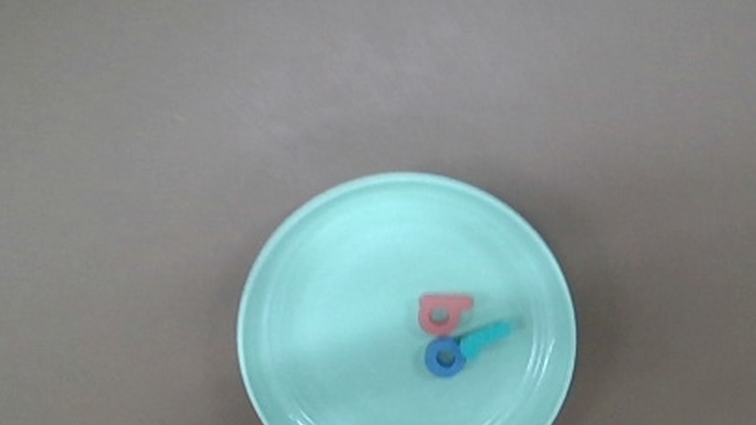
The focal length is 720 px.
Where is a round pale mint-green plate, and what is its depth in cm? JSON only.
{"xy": [344, 390], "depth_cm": 44.7}
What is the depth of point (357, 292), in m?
0.438
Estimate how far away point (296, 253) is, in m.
0.429
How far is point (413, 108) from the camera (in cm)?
42.9
